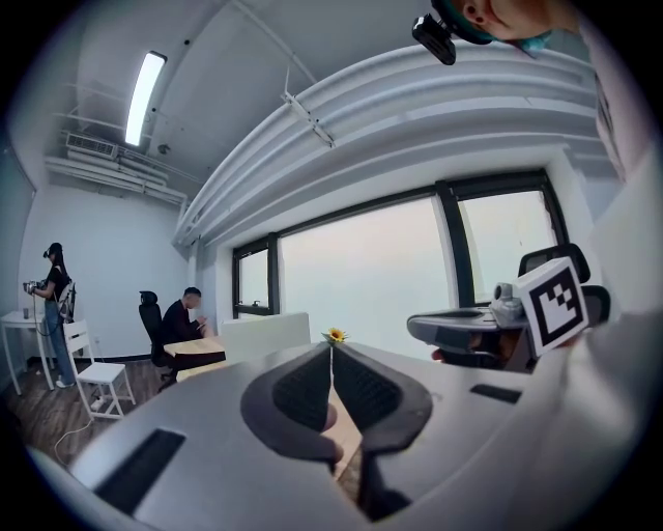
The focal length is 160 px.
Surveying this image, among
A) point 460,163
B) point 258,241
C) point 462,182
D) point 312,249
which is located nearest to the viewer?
point 460,163

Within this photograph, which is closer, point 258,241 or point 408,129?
point 408,129

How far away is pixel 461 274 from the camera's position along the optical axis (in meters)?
0.816

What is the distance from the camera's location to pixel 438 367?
0.062 metres

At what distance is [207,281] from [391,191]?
2.695m

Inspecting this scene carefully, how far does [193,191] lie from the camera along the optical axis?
2149 mm

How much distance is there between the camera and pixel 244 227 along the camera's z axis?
1594 millimetres

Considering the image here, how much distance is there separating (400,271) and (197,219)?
2.721m

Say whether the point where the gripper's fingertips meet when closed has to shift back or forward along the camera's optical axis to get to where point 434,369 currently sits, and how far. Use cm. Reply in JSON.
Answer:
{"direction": "back", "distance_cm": 4.8}

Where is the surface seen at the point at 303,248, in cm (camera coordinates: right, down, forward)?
(-28.1, -16.6, 158.7)

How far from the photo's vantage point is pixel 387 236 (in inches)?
45.68

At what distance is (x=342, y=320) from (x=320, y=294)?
316mm

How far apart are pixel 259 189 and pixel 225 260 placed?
1364 millimetres

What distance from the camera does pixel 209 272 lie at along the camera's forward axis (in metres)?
2.055

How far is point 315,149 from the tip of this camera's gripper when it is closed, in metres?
1.110

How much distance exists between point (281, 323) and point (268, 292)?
1.358 m

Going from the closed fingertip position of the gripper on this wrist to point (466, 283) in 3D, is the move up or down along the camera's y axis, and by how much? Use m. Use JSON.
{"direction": "down", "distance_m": 0.066}

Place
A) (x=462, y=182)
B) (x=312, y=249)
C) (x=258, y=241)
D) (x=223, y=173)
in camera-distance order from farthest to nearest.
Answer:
(x=258, y=241)
(x=312, y=249)
(x=223, y=173)
(x=462, y=182)

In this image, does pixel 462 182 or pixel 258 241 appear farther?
pixel 258 241

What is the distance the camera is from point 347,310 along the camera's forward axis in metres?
1.278

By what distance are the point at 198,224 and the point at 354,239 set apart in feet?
6.440

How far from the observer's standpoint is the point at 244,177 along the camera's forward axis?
1.073m

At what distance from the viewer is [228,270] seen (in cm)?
206.4

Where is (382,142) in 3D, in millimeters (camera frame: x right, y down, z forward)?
(347, -809, 856)

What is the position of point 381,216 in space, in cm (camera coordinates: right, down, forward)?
(41.4, -39.1, 120.0)

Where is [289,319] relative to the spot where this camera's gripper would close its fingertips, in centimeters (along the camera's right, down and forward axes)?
(-12.5, 10.5, 31.7)

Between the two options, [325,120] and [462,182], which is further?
[462,182]
